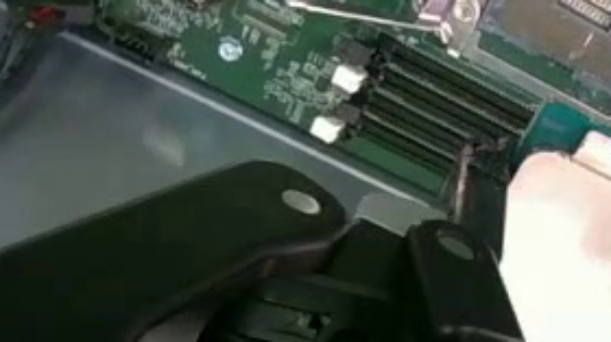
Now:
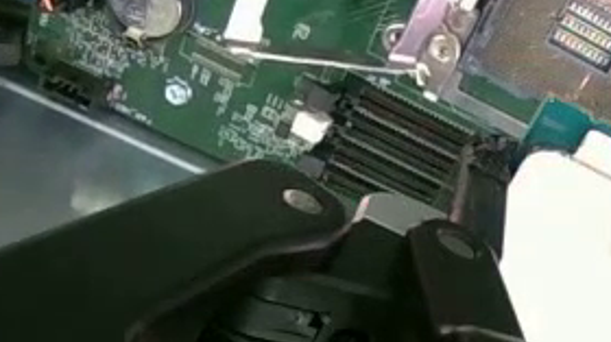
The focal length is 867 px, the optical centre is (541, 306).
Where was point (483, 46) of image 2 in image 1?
[500, 8]
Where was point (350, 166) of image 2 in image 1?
[381, 117]
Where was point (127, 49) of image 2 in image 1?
[187, 11]
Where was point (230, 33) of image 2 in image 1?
out of view
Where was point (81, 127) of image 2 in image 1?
[145, 80]
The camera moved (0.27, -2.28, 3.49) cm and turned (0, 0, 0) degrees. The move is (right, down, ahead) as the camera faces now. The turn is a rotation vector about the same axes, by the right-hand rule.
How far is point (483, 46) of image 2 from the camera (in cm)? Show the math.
In image 1: (500, 8)
Lens distortion: small
Corrected for the turn = (500, 8) rotated by (0, 0, 0) degrees = (500, 8)
Shift in y = 8 - 46 = -38 px
Pixels from centre = 8 - 306 = -298 px
Depth = (focal length * move down - pixels from centre * move ahead) / shift = (867 * (-2.28) - (-298) * 3.49) / (-38) = (-1976.76 - (-1040.02)) / (-38) = -936.74 / (-38) = 24.7 cm
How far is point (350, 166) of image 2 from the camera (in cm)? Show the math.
In image 1: (381, 117)
Lens distortion: small
Corrected for the turn = (381, 117) rotated by (0, 0, 0) degrees = (381, 117)
Shift in y = 117 - 166 = -49 px
Pixels from centre = 117 - 306 = -189 px
Depth = (focal length * move down - pixels from centre * move ahead) / shift = (867 * (-2.28) - (-189) * 3.49) / (-49) = (-1976.76 - (-659.61)) / (-49) = -1317.15 / (-49) = 26.9 cm
